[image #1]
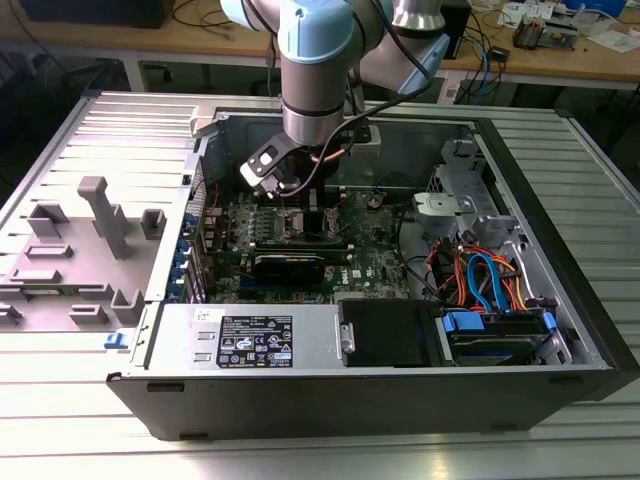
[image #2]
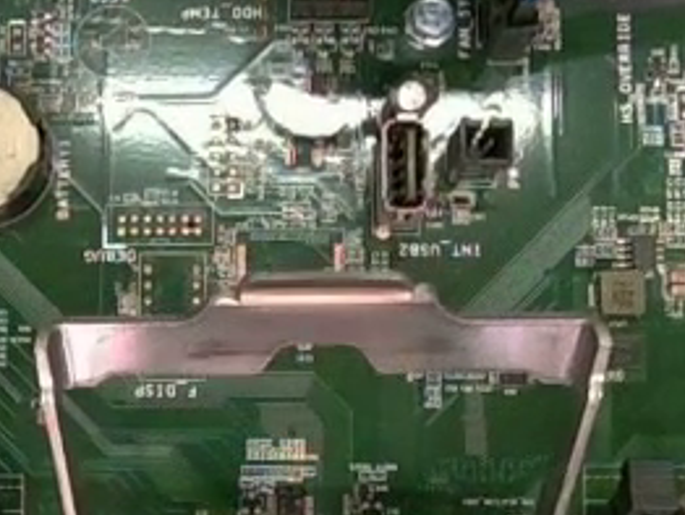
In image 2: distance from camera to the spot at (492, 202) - 17 centimetres
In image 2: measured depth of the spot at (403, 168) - 16 centimetres
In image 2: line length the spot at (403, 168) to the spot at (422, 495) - 5 centimetres
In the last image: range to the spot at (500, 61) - 17 centimetres
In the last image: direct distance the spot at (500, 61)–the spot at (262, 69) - 4 centimetres
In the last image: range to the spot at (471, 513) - 16 centimetres
